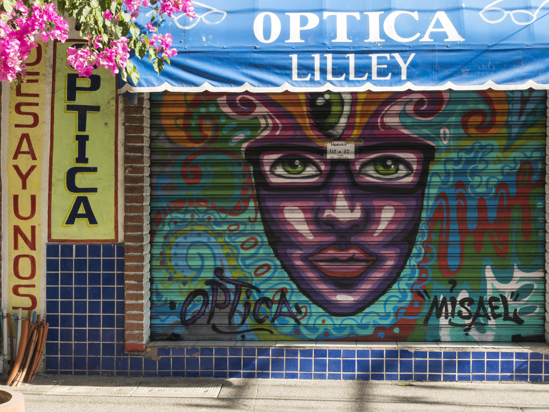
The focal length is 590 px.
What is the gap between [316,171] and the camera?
19.8 ft

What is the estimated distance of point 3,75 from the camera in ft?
13.4

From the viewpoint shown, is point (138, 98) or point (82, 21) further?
point (138, 98)

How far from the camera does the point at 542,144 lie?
5.89 m

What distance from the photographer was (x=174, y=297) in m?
6.07

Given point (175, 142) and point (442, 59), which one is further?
point (175, 142)

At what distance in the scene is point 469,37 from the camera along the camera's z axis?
494cm

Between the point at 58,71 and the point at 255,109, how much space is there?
1.99m

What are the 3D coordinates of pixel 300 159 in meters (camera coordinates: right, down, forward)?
(0.27, -0.48, 6.04)

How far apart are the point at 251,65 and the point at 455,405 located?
345cm

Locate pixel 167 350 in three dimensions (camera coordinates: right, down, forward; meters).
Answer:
(-1.06, 1.44, 5.84)

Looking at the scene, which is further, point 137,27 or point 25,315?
point 25,315

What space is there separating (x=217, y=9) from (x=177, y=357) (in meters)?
3.33

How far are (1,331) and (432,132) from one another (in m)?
4.73

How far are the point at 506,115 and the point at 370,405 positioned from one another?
3109 mm

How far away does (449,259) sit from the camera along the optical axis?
5.98 meters

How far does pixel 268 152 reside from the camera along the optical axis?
6.03 metres

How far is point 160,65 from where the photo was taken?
4.65 m

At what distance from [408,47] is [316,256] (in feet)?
7.43

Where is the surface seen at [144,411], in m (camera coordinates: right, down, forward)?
(-1.11, 1.76, 5.03)

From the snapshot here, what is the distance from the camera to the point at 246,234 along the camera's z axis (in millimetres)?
6045
